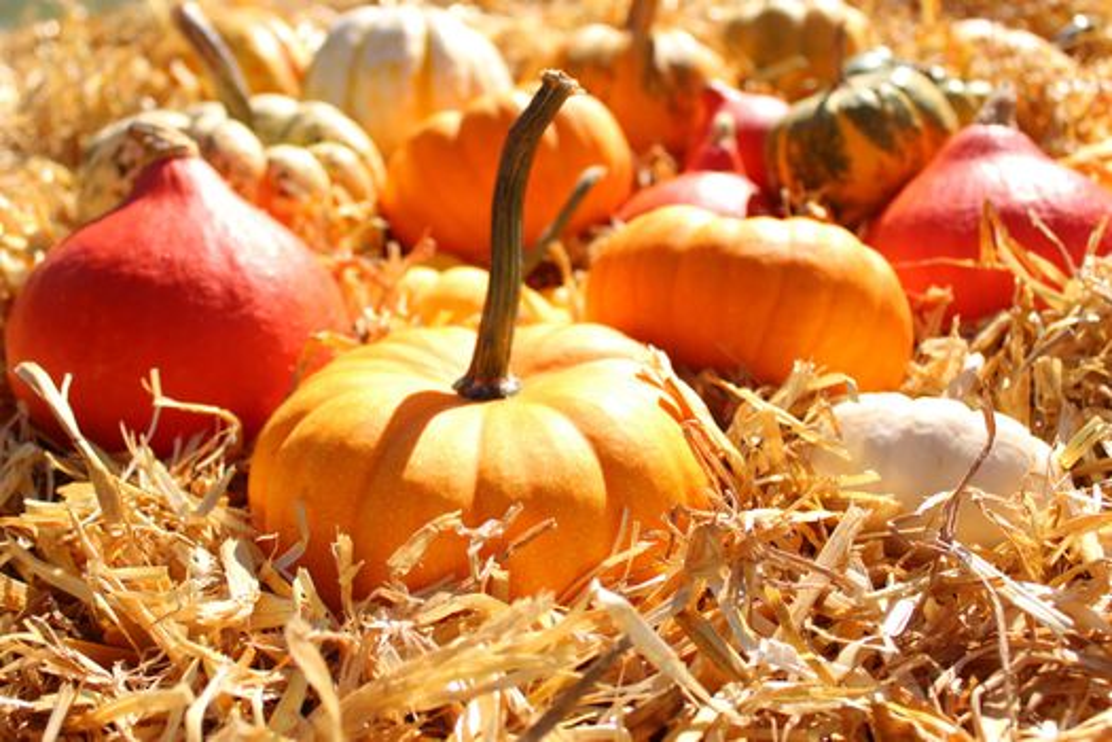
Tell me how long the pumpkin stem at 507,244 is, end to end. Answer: 0.095 m
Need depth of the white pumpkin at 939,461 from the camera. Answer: 0.572 m
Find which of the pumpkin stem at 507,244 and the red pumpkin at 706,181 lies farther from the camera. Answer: the red pumpkin
